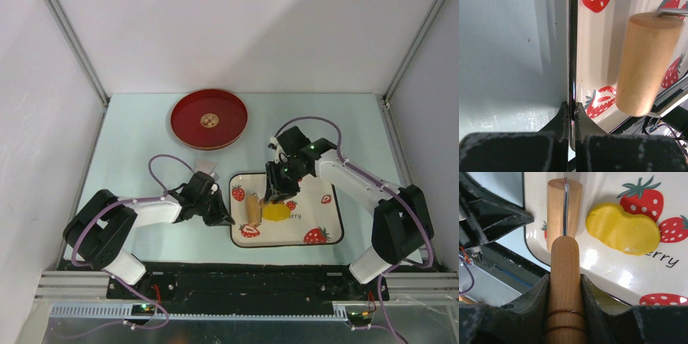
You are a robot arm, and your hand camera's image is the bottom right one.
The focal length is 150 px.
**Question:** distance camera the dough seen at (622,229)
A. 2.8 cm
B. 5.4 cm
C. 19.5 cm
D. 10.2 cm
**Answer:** C

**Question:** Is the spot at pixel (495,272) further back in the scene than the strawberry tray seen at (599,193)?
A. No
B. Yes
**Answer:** B

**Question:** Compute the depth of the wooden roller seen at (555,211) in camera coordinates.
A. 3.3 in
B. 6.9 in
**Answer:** B

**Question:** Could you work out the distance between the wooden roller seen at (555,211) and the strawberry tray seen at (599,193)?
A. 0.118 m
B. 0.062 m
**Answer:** B

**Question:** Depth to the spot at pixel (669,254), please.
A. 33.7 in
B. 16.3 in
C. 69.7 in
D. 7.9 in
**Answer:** D

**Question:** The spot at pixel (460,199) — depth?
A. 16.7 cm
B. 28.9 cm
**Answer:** A

